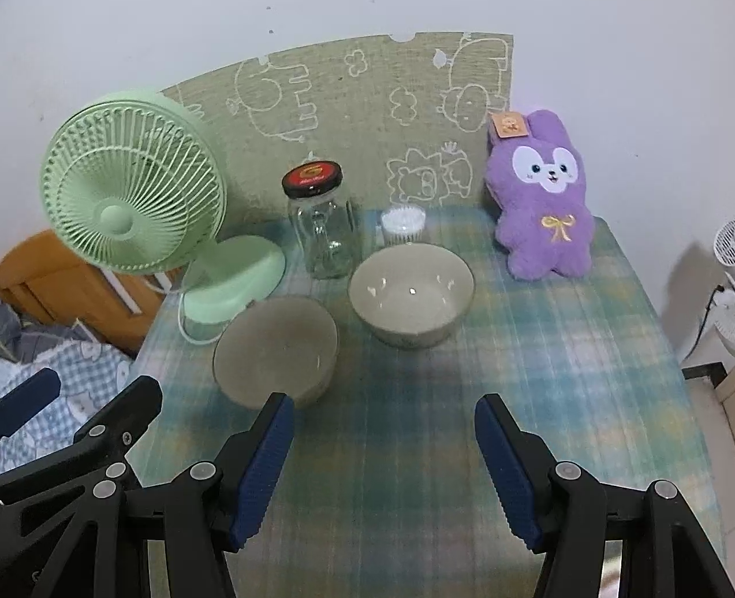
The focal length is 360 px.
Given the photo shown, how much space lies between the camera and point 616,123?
1.233 feet

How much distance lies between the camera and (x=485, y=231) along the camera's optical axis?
487 millimetres

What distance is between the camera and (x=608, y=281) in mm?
391

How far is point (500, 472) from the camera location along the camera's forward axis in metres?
0.085

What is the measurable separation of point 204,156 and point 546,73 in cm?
41.7

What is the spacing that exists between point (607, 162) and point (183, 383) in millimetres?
669

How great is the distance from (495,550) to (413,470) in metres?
0.103

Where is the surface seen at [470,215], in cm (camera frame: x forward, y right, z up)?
(50.7, 15.3, 12.6)

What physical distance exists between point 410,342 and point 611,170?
1.408ft

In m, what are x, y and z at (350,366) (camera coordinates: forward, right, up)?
(0.371, -0.018, -0.070)

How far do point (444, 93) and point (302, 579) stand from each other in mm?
549

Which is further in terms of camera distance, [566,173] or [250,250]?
[250,250]

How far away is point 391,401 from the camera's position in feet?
1.102

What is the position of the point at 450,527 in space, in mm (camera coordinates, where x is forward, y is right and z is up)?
(243, 67, -187)

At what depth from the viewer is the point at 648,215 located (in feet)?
1.558

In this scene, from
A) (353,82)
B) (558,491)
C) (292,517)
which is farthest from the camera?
(353,82)

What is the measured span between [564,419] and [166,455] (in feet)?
1.363

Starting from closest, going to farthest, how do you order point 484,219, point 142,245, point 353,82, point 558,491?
point 558,491, point 142,245, point 353,82, point 484,219

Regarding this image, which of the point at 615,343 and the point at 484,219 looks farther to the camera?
the point at 484,219

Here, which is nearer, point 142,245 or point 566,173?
point 142,245

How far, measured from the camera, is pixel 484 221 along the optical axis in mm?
498

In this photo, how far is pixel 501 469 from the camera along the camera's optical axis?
0.278 feet

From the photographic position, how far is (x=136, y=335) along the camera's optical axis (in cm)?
79.6
